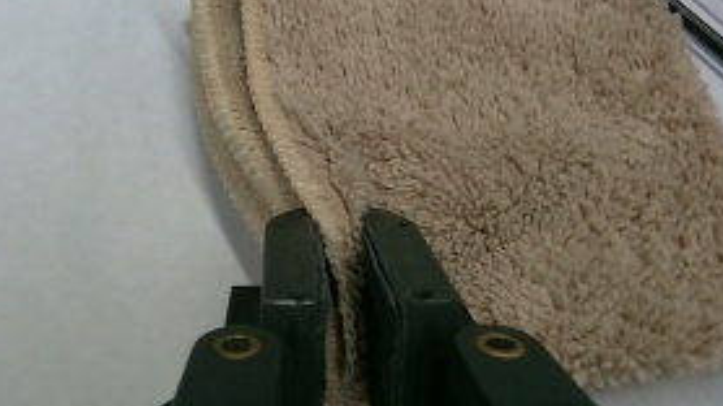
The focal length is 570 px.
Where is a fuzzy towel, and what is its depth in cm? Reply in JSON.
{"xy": [456, 84], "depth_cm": 12.8}
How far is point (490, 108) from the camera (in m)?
0.124
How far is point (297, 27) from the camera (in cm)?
13.3
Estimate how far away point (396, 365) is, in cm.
7.4
